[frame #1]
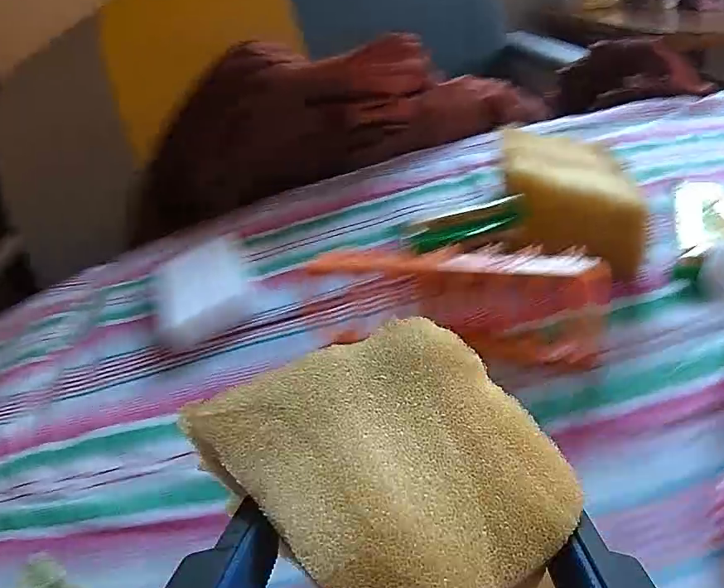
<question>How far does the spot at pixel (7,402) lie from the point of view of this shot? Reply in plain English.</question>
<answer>The spot at pixel (7,402) is at a depth of 327 mm.</answer>
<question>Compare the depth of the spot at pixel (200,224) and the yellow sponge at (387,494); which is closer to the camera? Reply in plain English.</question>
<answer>In the comparison between the spot at pixel (200,224) and the yellow sponge at (387,494), the closer to the camera is the yellow sponge at (387,494).</answer>
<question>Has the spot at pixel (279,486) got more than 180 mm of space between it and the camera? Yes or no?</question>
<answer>No</answer>
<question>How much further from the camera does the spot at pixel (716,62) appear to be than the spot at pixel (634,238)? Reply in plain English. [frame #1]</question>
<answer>Behind the spot at pixel (634,238), at a greater camera distance, sits the spot at pixel (716,62), by 635 mm.</answer>
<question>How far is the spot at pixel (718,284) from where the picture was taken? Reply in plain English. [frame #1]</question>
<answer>The spot at pixel (718,284) appears at a camera distance of 162 mm.</answer>
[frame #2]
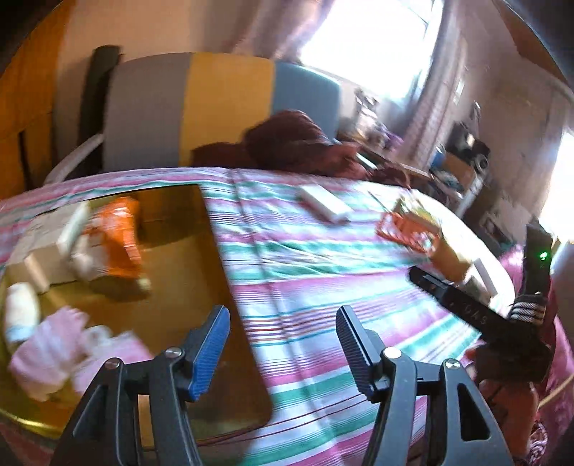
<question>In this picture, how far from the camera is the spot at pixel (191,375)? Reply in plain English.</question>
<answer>The camera sees the spot at pixel (191,375) at a depth of 65 mm.</answer>
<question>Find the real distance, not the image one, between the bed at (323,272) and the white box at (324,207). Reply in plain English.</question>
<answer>Straight-line distance, the bed at (323,272) to the white box at (324,207): 146 mm.</answer>
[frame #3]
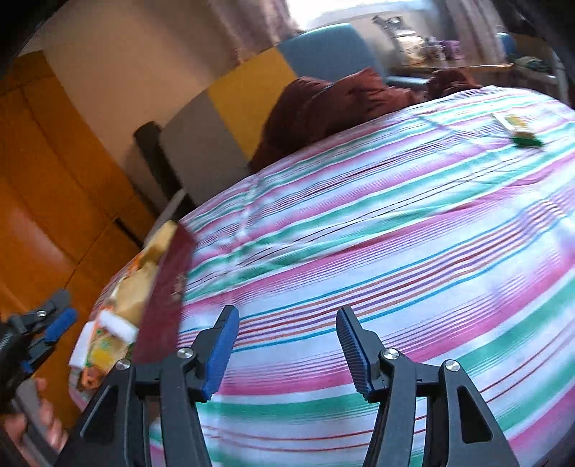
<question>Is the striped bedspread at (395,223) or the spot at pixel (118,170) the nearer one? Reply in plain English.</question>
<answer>Weighing the striped bedspread at (395,223) against the spot at pixel (118,170) for camera distance, the nearer is the striped bedspread at (395,223).</answer>
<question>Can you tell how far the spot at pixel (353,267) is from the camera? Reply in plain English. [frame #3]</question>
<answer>From where the picture was taken, the spot at pixel (353,267) is about 168 mm away.</answer>
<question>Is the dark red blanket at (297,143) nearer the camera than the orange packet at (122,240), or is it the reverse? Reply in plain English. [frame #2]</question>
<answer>Comparing the dark red blanket at (297,143) and the orange packet at (122,240), the smaller distance from the camera belongs to the orange packet.</answer>
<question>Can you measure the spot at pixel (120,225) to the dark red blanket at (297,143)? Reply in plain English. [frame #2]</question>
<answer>The 3D distance between the spot at pixel (120,225) and the dark red blanket at (297,143) comes to 419 mm.</answer>
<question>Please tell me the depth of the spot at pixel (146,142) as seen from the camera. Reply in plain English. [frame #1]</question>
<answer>In camera coordinates, the spot at pixel (146,142) has a depth of 908 mm.</answer>
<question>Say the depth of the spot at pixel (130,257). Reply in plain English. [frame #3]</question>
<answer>Along the camera's viewing axis, the spot at pixel (130,257) is 1057 mm out.</answer>
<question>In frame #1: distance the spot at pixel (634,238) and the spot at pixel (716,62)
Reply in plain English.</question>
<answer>The spot at pixel (634,238) and the spot at pixel (716,62) sit about 1047 mm from each other.</answer>
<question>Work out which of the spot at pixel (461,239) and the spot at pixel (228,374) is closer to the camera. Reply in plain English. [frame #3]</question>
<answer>Looking at the spot at pixel (461,239) and the spot at pixel (228,374), what sits nearer the lens is the spot at pixel (461,239).</answer>
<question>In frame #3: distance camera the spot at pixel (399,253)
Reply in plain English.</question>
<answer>The camera is separated from the spot at pixel (399,253) by 154 mm.</answer>
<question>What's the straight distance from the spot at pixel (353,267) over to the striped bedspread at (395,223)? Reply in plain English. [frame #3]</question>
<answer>distance from the spot at pixel (353,267) to the striped bedspread at (395,223) is roughly 58 mm</answer>
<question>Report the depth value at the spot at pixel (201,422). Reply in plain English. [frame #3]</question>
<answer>The depth of the spot at pixel (201,422) is 129 mm.</answer>
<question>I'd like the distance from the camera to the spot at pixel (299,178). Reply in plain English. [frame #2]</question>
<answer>The spot at pixel (299,178) appears at a camera distance of 487 mm.</answer>
